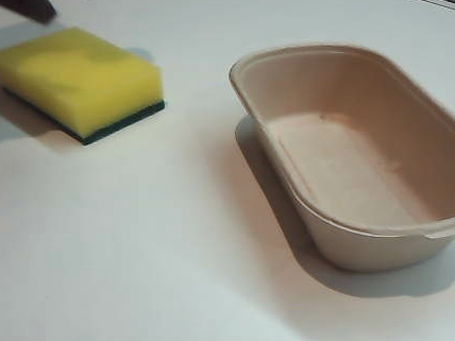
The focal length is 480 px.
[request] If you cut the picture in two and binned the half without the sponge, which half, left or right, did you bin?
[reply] Right
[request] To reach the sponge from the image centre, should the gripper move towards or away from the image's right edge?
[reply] Away from
